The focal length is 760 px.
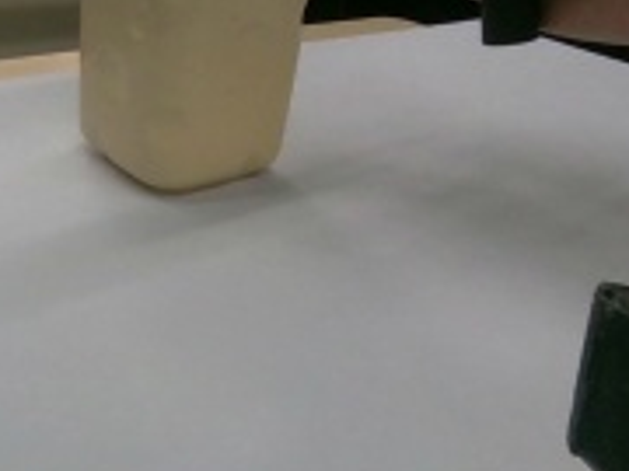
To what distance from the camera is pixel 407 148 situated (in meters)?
0.443

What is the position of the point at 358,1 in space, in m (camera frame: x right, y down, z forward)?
(0.074, -0.445, 1.514)

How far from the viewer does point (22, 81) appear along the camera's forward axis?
44.1cm

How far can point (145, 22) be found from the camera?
0.305m

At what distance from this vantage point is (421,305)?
11.88 inches

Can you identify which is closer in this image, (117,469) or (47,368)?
(117,469)

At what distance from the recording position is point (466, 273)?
33.0cm

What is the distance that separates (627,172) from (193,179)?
253 millimetres

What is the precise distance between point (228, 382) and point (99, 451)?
51mm

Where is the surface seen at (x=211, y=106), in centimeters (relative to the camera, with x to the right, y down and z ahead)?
(-4.5, -5.6, 32.7)

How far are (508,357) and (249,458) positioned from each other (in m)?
0.111

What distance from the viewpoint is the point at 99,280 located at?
0.899 feet

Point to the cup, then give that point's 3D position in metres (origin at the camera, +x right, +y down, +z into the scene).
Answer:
(190, 43), at (-0.050, -0.077, 0.306)

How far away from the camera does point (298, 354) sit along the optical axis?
25.9 centimetres

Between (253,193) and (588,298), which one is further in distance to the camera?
(253,193)

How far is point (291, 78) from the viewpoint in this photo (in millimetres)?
356

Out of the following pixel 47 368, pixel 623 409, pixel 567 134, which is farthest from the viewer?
pixel 567 134

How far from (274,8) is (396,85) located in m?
0.228
